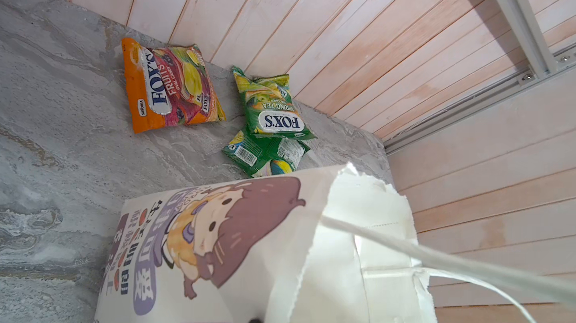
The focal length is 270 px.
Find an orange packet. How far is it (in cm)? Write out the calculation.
Pixel: (169, 85)
Edge pixels: (127, 86), (207, 74)
Size in pixels = √((207 - 127)² + (86 - 74)²) = 81 px
Real size ≈ 12.4 cm
Depth = focal length · real size / size in pixels = 270 · 12.4 / 81 = 41.3 cm
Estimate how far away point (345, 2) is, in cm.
43.8
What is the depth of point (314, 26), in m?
0.469
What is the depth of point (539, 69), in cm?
56.6
